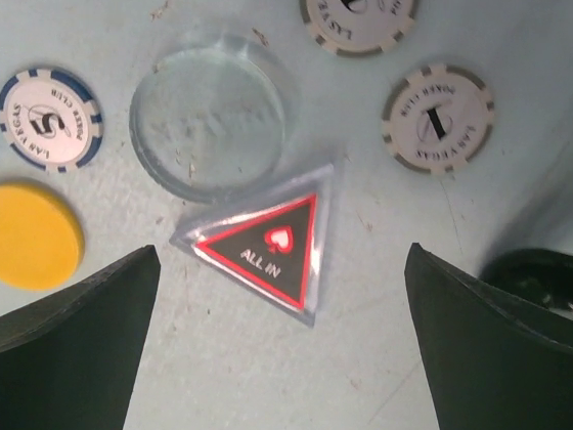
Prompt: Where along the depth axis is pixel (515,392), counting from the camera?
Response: 3.2 inches

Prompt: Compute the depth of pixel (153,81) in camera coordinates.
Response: 6.3 inches

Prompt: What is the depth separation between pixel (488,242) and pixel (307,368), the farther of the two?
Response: 1.3 inches

